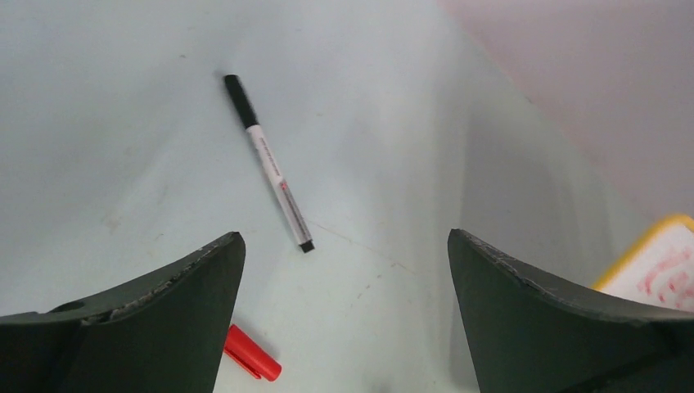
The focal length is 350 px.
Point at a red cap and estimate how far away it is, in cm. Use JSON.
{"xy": [252, 354], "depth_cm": 21.0}
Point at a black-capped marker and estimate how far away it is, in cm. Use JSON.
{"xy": [266, 164], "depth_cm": 25.8}
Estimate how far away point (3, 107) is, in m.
0.185
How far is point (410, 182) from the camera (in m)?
0.356
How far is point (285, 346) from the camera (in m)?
0.231
